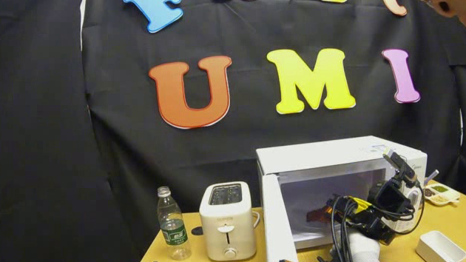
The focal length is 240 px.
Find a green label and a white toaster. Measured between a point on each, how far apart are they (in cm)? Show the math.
Green label: pixel (175, 237), depth ≈ 52.6 cm
White toaster: pixel (228, 223), depth ≈ 49.6 cm
Difference in the image plane ≈ 13.4 cm
Depth difference = 52.6 - 49.6 = 3.0 cm
Total distance = √(difference in the image plane² + depth difference²) = √(13.4² + 3.0²) = 13.7 cm
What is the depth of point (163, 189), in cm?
52.5
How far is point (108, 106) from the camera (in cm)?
79.2
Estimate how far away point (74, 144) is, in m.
0.70
